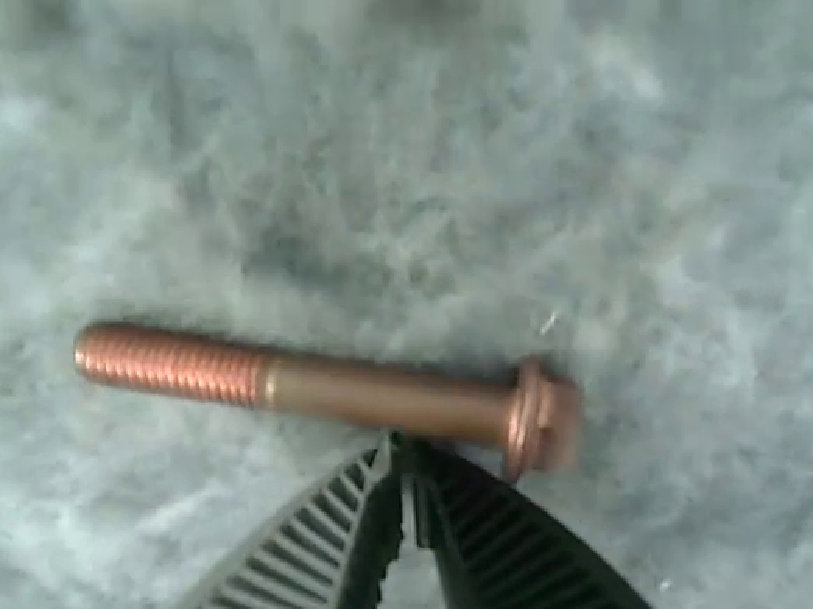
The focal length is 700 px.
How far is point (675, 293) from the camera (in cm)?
11.4
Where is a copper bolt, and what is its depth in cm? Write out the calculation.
Position in the image: (326, 390)
Edges: (97, 382), (579, 423)
Apparent size = √((579 − 97)² + (423 − 382)²) = 484 px
Physical size ≈ 8.0 cm
Depth = focal length × physical size ÷ apparent size = 700 × 8.0 ÷ 484 = 11.6 cm
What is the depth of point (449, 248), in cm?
11.1
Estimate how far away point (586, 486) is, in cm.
12.8
